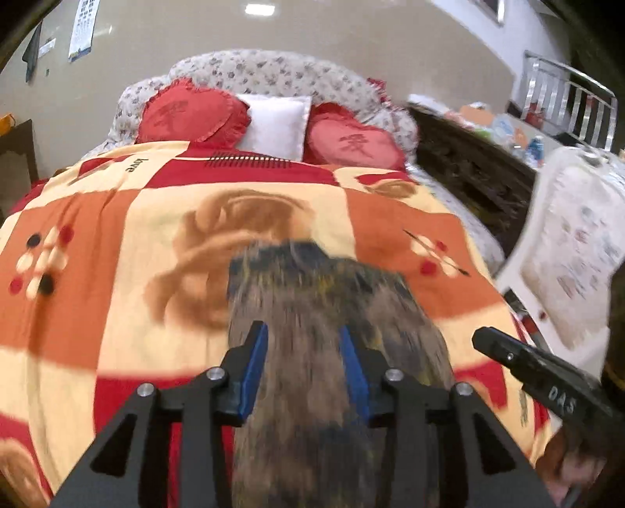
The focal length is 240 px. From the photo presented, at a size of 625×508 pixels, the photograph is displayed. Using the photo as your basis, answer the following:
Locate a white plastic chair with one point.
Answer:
[566, 242]

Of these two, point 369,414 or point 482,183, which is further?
point 482,183

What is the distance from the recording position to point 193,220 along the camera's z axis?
0.854ft

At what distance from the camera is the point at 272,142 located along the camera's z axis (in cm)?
67.6

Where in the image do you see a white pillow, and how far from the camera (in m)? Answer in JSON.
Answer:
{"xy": [277, 125], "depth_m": 0.676}

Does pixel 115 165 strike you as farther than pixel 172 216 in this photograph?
Yes

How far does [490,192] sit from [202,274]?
1068 millimetres

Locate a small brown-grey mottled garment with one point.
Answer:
(313, 312)

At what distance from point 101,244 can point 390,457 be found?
1.103 ft

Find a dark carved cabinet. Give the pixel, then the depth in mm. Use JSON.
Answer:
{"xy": [469, 176], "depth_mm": 829}

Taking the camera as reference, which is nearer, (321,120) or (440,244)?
(440,244)

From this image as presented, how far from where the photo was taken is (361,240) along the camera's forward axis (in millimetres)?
313

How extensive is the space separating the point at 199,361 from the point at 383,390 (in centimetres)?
15.9

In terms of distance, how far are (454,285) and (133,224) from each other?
1.530 ft

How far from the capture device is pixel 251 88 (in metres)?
0.68

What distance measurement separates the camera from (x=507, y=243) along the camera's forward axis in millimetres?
677

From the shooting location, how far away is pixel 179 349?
18.0 cm

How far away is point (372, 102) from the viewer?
2.682ft

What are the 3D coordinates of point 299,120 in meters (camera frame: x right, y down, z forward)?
(-0.009, -0.506, 0.721)

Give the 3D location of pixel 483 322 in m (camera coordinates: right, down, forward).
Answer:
(0.285, 0.087, 0.291)

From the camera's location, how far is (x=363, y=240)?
31.5 cm
